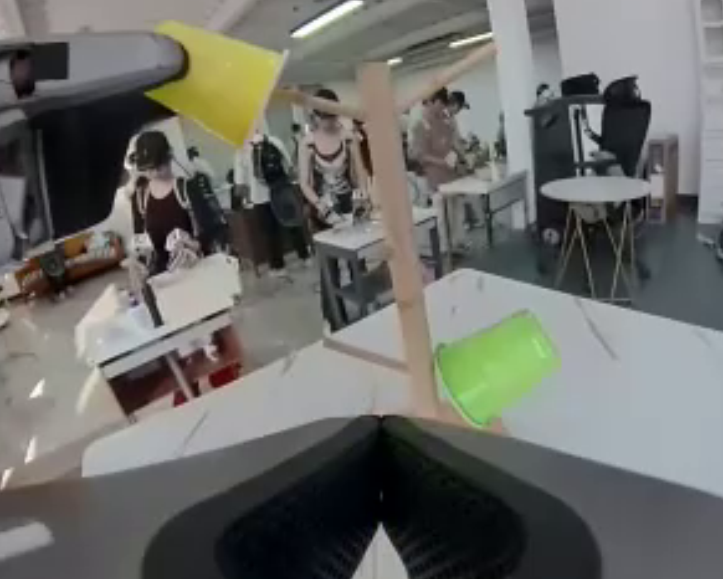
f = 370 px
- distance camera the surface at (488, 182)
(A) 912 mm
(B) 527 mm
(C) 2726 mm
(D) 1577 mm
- C
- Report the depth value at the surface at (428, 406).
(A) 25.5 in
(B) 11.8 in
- B
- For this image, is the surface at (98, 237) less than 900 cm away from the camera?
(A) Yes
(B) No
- A
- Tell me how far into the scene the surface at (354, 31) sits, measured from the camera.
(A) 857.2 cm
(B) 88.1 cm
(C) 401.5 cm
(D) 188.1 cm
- C
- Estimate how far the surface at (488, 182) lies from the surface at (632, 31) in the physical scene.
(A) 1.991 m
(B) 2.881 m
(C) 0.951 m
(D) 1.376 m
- A
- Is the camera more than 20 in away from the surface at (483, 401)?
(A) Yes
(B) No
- B
